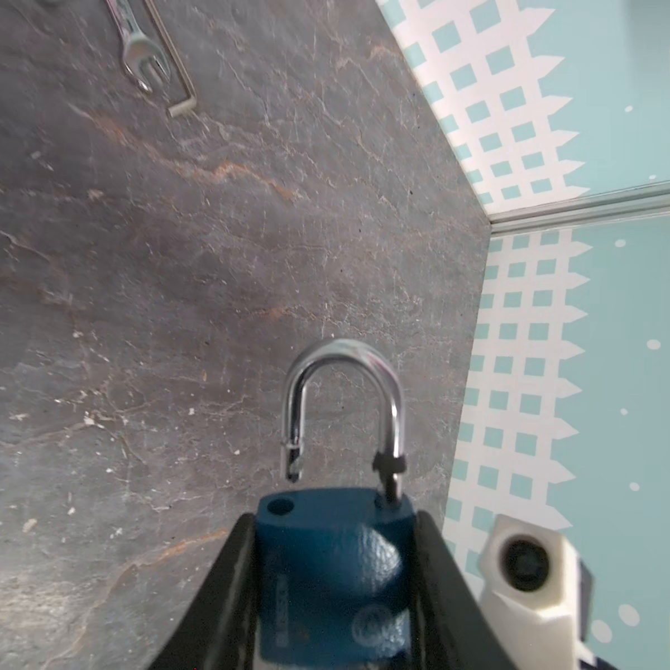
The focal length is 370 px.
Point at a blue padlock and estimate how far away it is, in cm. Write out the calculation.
Pixel: (334, 538)
Edges: (259, 503), (410, 503)
Size in pixels = 410 - 259 = 151 px
Real size ≈ 3.6 cm
Depth = focal length * real size / size in pixels = 370 * 3.6 / 151 = 8.8 cm
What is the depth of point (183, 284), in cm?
26.5
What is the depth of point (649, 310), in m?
0.559
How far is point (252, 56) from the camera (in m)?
0.307
